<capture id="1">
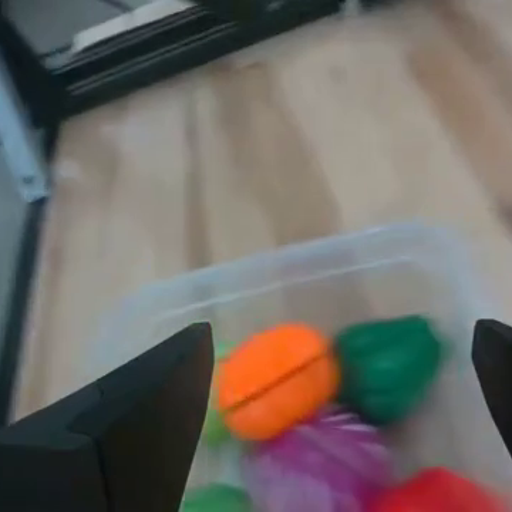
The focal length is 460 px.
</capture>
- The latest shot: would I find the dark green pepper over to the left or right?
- right
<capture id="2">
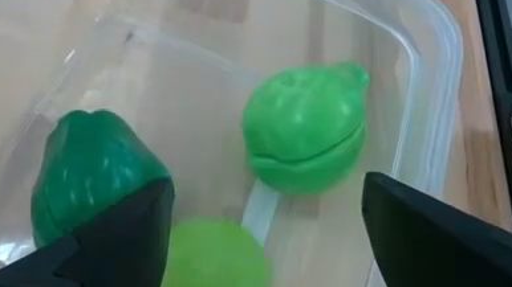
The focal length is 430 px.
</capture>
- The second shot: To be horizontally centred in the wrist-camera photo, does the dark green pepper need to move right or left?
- right
